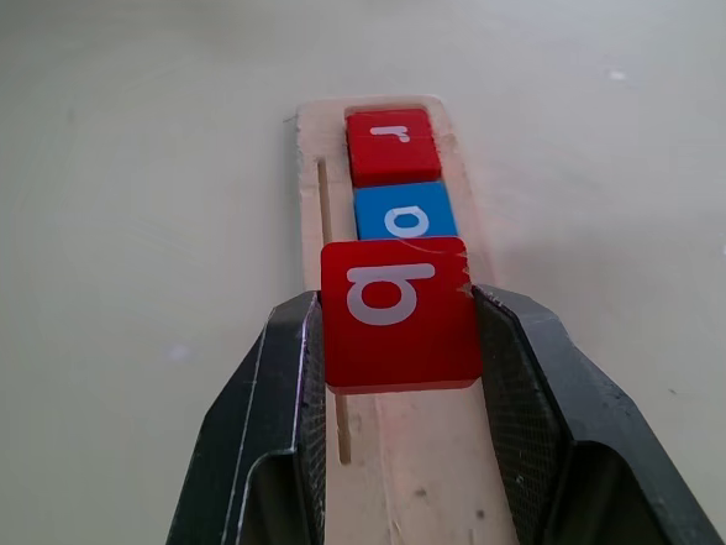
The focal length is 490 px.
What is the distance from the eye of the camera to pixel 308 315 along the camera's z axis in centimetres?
8.7

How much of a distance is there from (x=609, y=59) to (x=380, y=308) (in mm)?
187

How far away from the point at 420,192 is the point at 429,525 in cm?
10.0

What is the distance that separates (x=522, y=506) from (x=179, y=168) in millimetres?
160

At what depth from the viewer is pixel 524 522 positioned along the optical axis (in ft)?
0.23

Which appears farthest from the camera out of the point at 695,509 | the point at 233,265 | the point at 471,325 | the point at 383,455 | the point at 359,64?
the point at 359,64

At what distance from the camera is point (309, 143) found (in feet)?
0.60

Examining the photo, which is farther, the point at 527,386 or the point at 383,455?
the point at 383,455

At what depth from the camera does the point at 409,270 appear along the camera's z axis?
0.10 m

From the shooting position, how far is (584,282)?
0.527 ft

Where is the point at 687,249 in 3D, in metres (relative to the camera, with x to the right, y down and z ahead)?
(0.112, -0.008, 0.167)

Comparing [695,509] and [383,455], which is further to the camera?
[383,455]

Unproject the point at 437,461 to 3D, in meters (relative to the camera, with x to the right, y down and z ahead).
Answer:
(0.020, 0.050, 0.129)

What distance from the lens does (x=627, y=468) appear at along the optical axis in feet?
0.18

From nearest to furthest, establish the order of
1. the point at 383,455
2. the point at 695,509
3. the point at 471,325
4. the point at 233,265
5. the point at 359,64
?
the point at 695,509 < the point at 471,325 < the point at 383,455 < the point at 233,265 < the point at 359,64

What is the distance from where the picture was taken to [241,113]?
19.5 centimetres

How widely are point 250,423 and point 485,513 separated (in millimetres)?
88

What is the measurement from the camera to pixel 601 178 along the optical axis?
183 millimetres

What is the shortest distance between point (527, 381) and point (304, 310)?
41 mm

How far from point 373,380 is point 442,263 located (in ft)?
0.09

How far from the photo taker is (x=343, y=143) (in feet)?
0.60

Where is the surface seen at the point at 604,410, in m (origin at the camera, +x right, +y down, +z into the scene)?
(0.030, 0.017, 0.061)

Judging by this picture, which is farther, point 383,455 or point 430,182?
point 430,182
